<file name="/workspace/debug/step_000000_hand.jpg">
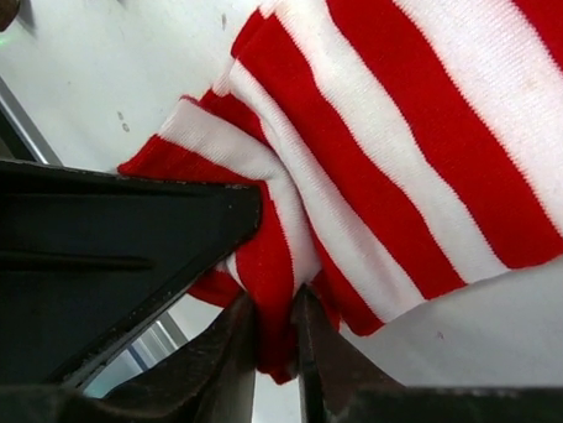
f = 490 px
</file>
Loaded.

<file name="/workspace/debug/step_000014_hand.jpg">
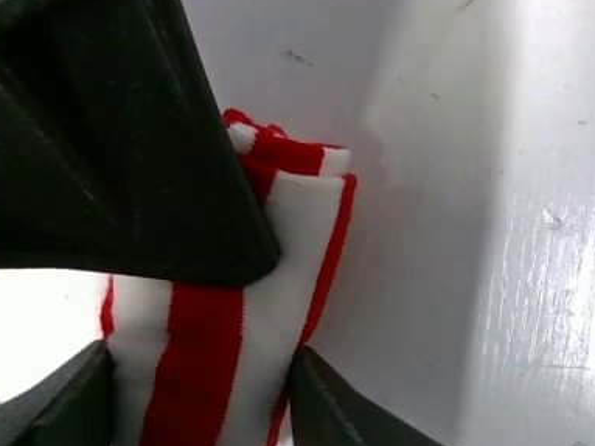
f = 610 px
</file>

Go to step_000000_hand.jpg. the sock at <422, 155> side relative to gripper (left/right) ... right
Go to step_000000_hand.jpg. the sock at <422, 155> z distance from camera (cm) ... 10.5
